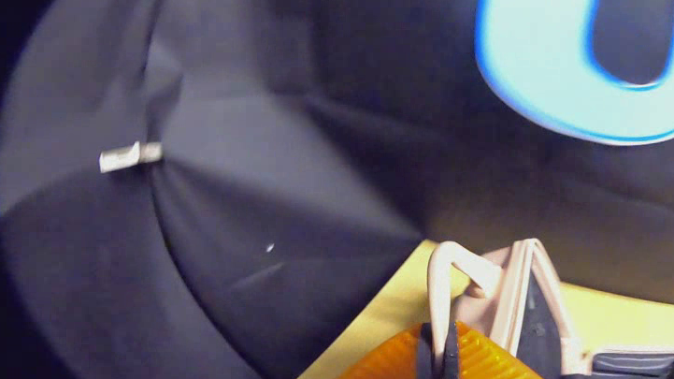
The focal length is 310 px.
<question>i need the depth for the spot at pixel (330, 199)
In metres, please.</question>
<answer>0.511 metres</answer>
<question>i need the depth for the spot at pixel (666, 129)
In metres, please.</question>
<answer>0.160 metres</answer>
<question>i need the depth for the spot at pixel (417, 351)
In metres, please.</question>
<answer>0.102 metres</answer>
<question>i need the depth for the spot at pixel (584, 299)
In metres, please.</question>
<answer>0.356 metres</answer>
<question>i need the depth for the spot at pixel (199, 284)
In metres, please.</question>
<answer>0.484 metres</answer>
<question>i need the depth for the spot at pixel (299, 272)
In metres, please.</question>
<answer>0.556 metres</answer>
